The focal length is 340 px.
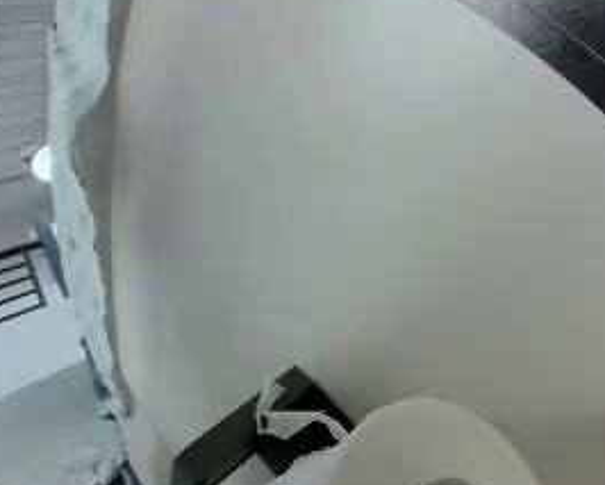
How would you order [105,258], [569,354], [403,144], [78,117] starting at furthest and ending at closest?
[105,258] → [78,117] → [403,144] → [569,354]

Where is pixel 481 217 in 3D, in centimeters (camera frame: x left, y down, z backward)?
(-6.9, -1.2, -12.4)

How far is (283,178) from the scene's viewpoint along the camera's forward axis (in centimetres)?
19.9

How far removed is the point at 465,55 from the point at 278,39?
104 mm

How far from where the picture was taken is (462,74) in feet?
0.39

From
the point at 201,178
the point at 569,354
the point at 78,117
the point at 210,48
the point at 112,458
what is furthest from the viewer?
the point at 112,458

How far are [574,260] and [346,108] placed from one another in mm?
117

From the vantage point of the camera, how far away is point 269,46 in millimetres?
187

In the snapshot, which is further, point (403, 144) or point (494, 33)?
point (403, 144)

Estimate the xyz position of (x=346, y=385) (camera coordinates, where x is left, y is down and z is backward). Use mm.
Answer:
(-26, 87, -195)

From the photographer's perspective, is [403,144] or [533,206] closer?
[533,206]

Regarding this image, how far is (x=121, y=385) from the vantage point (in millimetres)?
831

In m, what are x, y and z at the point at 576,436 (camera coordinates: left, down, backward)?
(-0.116, 0.077, -0.101)

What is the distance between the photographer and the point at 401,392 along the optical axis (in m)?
0.17

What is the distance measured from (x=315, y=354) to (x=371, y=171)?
0.12 m

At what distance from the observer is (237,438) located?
0.17 metres

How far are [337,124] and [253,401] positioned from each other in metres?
0.16

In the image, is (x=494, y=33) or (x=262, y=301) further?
(x=262, y=301)

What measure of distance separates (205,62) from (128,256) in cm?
30.5

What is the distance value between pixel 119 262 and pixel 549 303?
0.53 metres

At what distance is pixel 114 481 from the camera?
2.57 meters

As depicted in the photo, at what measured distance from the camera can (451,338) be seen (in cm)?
14.0

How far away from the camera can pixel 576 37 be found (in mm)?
90
